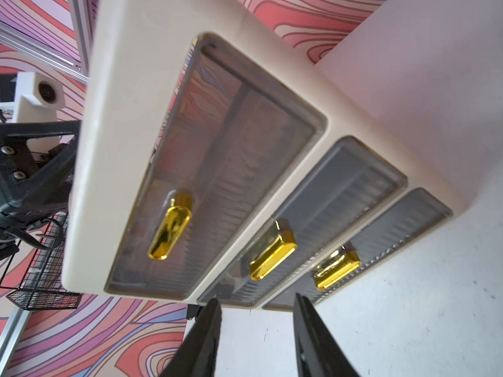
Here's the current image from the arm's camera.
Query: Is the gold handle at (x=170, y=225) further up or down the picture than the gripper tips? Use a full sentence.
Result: The gold handle at (x=170, y=225) is further up in the picture.
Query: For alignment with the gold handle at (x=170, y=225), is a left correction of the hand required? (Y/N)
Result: Y
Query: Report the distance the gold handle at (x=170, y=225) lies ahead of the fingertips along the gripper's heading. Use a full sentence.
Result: For the fingertips to be even with the gold handle at (x=170, y=225), the arm must advance 36 millimetres.
